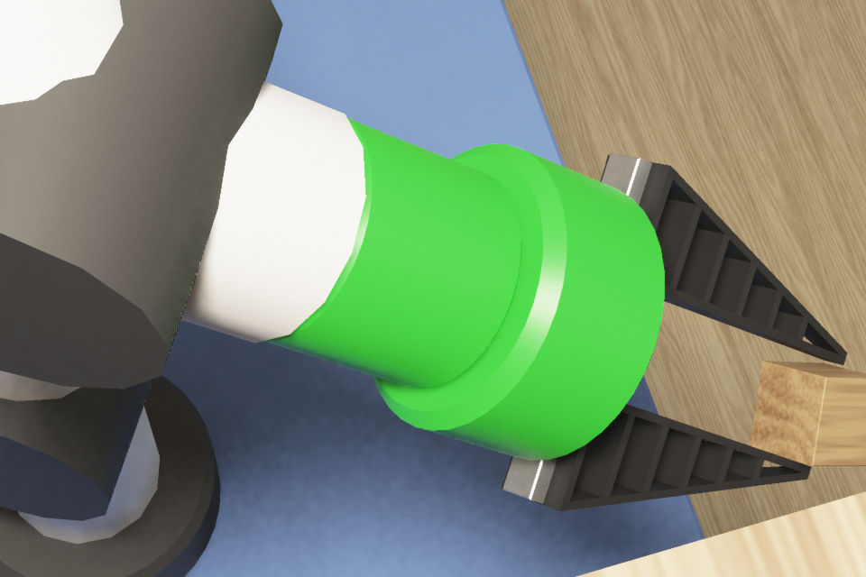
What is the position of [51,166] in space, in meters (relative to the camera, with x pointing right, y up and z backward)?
(-0.085, 0.027, -0.512)

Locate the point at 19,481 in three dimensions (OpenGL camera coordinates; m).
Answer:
(-0.157, -0.073, -0.870)

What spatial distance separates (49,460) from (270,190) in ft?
1.007

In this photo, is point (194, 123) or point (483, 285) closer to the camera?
point (194, 123)

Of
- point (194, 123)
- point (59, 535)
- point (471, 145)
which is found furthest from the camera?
point (471, 145)

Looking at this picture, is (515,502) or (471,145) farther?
(471,145)

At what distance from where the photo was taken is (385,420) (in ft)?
3.392

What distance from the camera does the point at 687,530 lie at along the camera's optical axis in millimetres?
1010

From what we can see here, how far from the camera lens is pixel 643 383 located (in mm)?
1041

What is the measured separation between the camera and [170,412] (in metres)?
0.999

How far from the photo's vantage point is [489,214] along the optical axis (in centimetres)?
61.2

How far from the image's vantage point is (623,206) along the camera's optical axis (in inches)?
25.34

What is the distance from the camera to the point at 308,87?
1.111m

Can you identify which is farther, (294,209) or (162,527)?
(162,527)

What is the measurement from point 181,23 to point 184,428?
1.563ft

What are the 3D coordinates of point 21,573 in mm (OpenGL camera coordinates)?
(-174, -120, -967)

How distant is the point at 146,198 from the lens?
1.719 feet

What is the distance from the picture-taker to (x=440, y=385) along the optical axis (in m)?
0.630

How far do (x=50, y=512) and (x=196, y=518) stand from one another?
3.85 inches

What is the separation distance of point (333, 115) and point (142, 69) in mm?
75

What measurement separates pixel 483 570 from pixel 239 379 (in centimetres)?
14.3

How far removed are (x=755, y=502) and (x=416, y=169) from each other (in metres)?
1.218

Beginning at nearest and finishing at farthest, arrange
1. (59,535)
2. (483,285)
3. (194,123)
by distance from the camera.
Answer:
(194,123) → (483,285) → (59,535)
